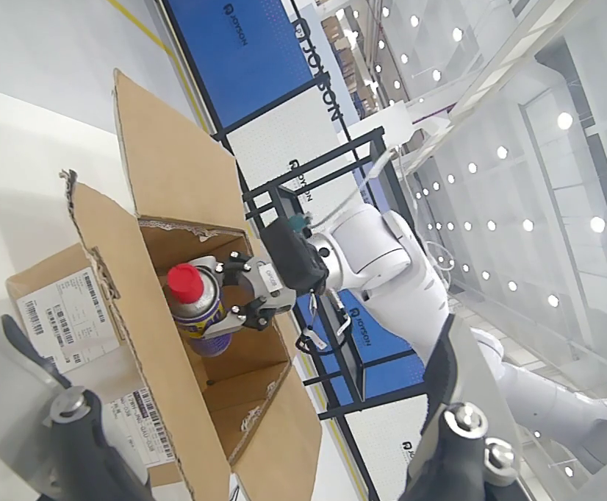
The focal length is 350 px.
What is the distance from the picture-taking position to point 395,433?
336.2 cm

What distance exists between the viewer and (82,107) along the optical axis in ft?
5.582

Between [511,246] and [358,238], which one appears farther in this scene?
[511,246]

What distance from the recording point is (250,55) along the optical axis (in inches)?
130.22

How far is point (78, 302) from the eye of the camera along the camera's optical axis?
0.962 feet

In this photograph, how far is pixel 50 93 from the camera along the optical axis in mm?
1508

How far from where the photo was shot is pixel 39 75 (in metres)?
1.480

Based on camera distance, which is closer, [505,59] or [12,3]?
[12,3]

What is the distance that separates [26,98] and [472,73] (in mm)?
5213

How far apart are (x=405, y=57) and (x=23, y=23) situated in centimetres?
569.8

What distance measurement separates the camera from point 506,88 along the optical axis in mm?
5066

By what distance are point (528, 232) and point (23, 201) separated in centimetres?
632.9

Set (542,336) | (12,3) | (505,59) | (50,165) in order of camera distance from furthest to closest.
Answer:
(542,336), (505,59), (12,3), (50,165)

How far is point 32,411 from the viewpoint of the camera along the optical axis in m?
0.067

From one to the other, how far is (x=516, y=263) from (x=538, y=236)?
27.23 inches

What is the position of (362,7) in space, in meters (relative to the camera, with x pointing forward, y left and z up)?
(5.556, -0.844, 3.480)

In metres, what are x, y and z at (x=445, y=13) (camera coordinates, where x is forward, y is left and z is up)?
(5.073, -1.856, 3.086)

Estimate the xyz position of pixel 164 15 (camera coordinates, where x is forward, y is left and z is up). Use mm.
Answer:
(3407, 1290, 2172)

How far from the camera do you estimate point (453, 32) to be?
5134 mm

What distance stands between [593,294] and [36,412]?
20.161ft

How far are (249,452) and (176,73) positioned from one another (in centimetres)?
349.1

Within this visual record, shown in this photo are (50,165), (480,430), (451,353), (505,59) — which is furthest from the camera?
(505,59)

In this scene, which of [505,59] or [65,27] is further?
[505,59]
